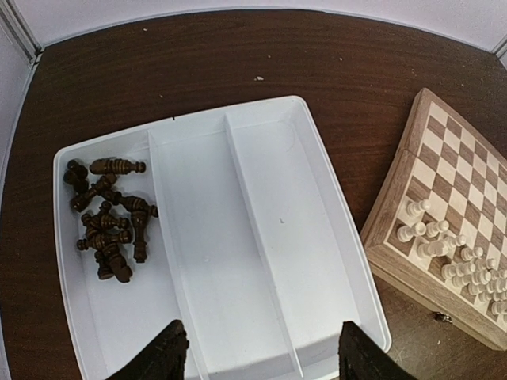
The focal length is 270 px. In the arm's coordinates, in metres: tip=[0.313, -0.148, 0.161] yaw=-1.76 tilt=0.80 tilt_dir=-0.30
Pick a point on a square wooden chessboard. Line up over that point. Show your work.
Square wooden chessboard: pixel (446, 165)
Going straight down, the gripper lands at: (245, 311)
Error right in the image ≈ 0.249 m
Error up in the image ≈ 0.158 m
Image right, in the arm's axes = (cos(yaw), sin(yaw)) = (cos(-1.76), sin(-1.76)) = (-0.188, -0.982)
Image up, in the arm's axes = (-sin(yaw), cos(yaw)) = (0.982, -0.188)
Move = error right · image right + error up · image up = 0.249 · (-0.188, -0.982) + 0.158 · (0.982, -0.188) = (0.108, -0.274) m
Goal = tip + move = (0.313, -0.148) + (0.108, -0.274) = (0.421, -0.422) m
Distance to move = √(0.108² + (-0.274)²) = 0.295 m
Lined up already (within 0.02 m)? 0.295 ≥ 0.02, so no
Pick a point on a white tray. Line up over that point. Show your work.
White tray: pixel (256, 261)
Going straight down, the gripper lands at: (245, 311)
Error right in the image ≈ 0.009 m
Error up in the image ≈ 0.048 m
Image right, in the arm's axes = (cos(yaw), sin(yaw)) = (cos(-1.76), sin(-1.76)) = (-0.188, -0.982)
Image up, in the arm's axes = (-sin(yaw), cos(yaw)) = (0.982, -0.188)
Move = error right · image right + error up · image up = 0.009 · (-0.188, -0.982) + 0.048 · (0.982, -0.188) = (0.045, -0.018) m
Goal = tip + move = (0.313, -0.148) + (0.045, -0.018) = (0.358, -0.166) m
Distance to move = √(0.045² + (-0.018)²) = 0.048 m
Lined up already (within 0.02 m)? 0.048 ≥ 0.02, so no
